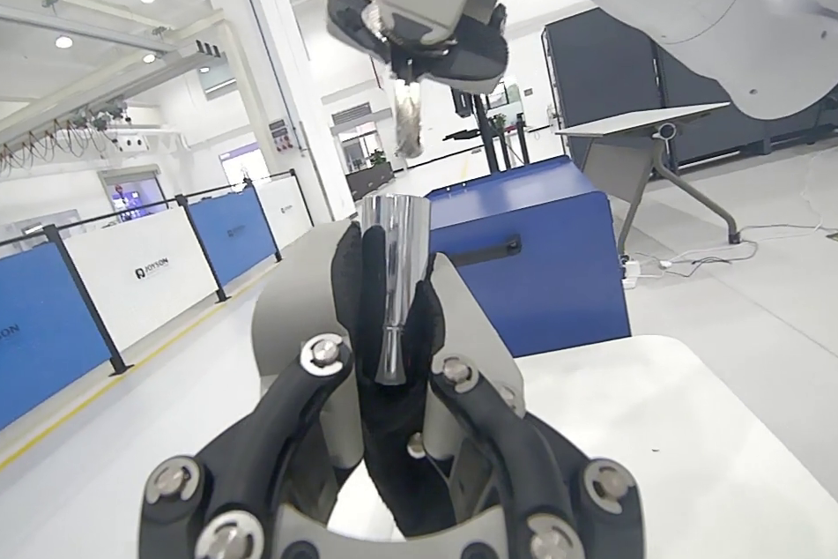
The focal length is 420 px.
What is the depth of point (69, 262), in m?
3.009
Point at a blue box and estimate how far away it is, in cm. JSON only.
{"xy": [551, 292], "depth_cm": 66.1}
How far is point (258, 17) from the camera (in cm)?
468.4
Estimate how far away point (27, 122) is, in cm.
475.7
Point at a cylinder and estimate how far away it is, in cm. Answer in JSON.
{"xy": [403, 218], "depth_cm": 11.3}
